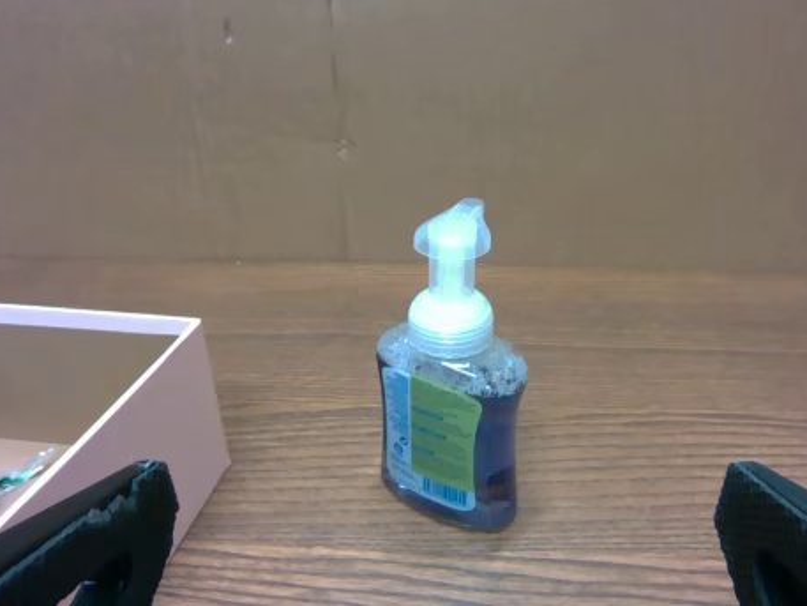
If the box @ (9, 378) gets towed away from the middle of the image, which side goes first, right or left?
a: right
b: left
b
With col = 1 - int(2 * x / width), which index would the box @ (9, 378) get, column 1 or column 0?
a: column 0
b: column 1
b
